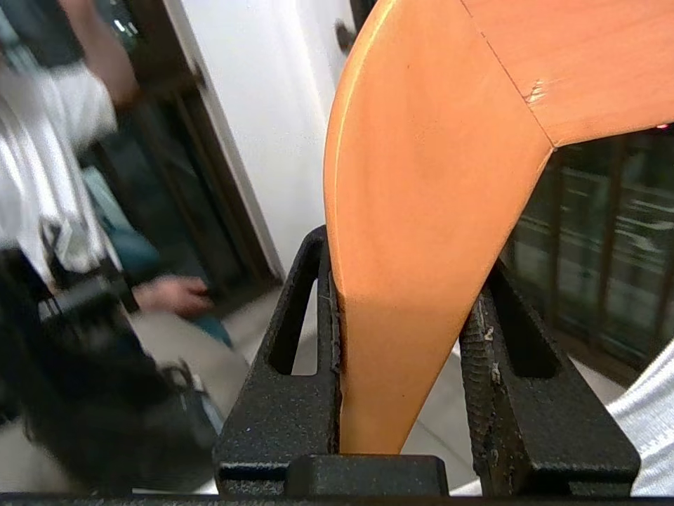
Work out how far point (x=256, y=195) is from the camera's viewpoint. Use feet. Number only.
4.9
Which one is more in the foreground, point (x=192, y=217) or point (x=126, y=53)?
point (x=126, y=53)
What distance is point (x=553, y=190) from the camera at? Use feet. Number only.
3.2
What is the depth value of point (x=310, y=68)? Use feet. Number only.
4.5
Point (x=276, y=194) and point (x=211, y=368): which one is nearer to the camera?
point (x=211, y=368)
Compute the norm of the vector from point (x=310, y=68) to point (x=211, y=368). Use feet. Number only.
3.0
